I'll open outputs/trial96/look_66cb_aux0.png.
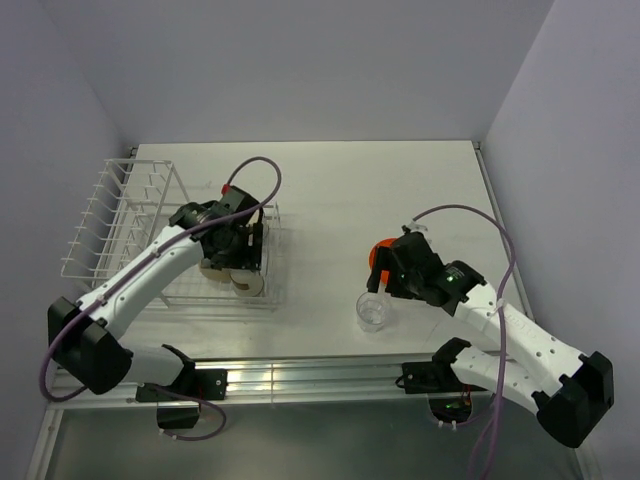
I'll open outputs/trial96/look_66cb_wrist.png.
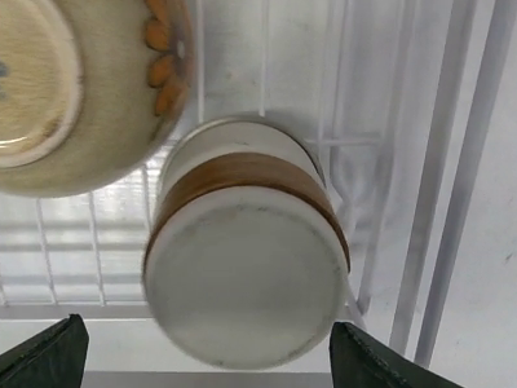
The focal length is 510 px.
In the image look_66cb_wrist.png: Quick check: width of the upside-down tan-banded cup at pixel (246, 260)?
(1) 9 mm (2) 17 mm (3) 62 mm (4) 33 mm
(3)
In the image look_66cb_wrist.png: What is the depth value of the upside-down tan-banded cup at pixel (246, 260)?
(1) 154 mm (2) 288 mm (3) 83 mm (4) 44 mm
(1)
